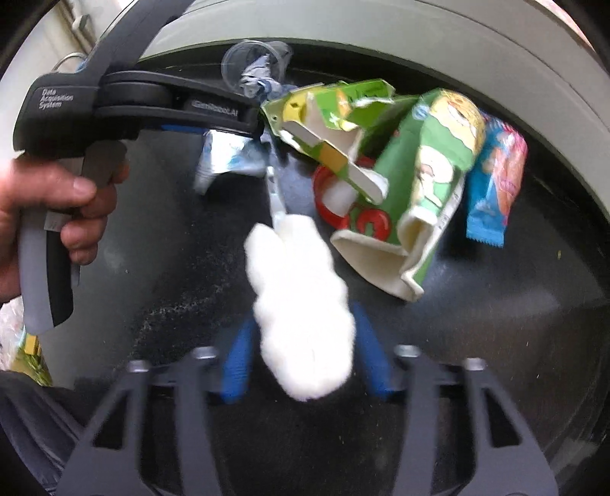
The scene depth at the white wad seen at column 300, row 305 is 8.0 centimetres.
The spot at pixel column 437, row 109 appears at a camera distance of 9.6 centimetres.
Between the spot at pixel column 235, row 219 and the spot at pixel column 338, row 234, the nearer to the camera turns out to be the spot at pixel column 338, row 234.
From where the picture was taken, the spot at pixel column 336, row 161 is about 10.6 centimetres away.
